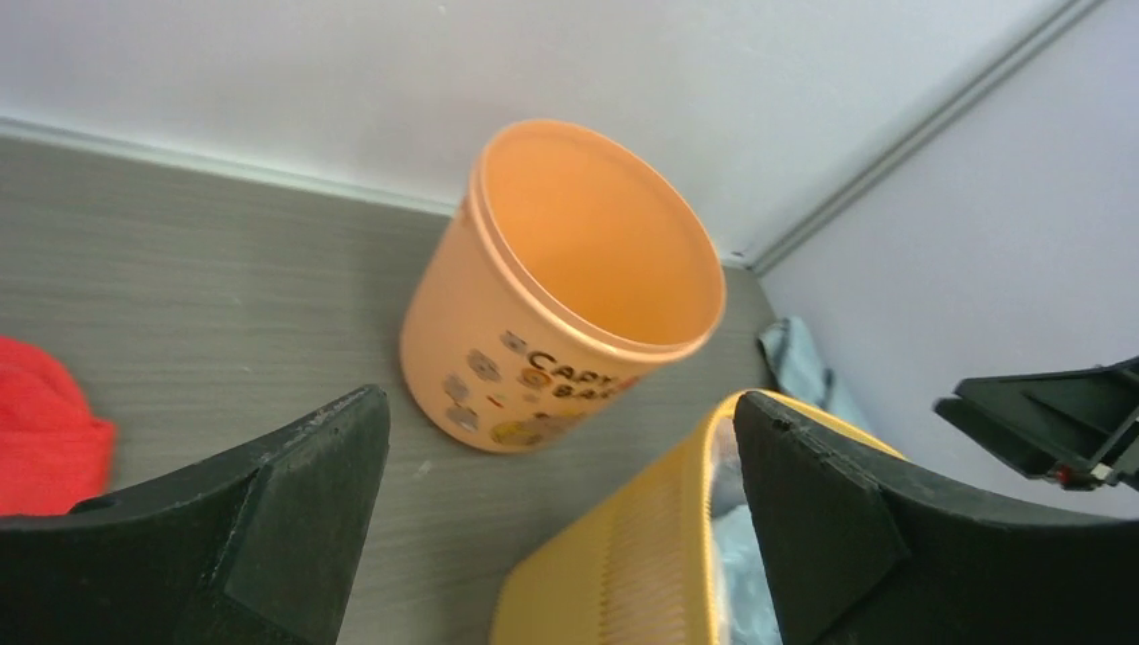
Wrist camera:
Query: I'd like the real length of the yellow bin @ (555, 231), please.
Result: The real-world length of the yellow bin @ (555, 231) comes to approximately 30.8cm.
Query: Would a ruler show the yellow bin @ (555, 231) as wider than 10cm? True or false?
Result: True
